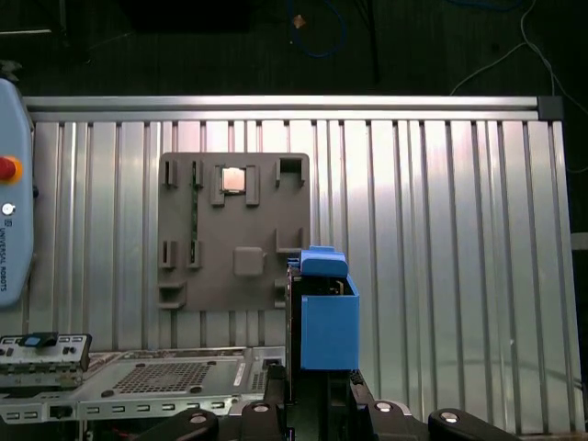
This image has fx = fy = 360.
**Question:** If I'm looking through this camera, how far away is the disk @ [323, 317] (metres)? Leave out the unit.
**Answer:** 0.120

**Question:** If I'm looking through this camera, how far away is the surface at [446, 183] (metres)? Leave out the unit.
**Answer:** 0.528

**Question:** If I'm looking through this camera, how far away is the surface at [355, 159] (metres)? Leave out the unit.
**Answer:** 0.525

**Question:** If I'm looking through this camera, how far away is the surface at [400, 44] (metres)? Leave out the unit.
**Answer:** 1.404

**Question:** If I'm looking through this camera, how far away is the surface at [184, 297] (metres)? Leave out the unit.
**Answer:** 0.482

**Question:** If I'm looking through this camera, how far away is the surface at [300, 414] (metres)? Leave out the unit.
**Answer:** 0.124

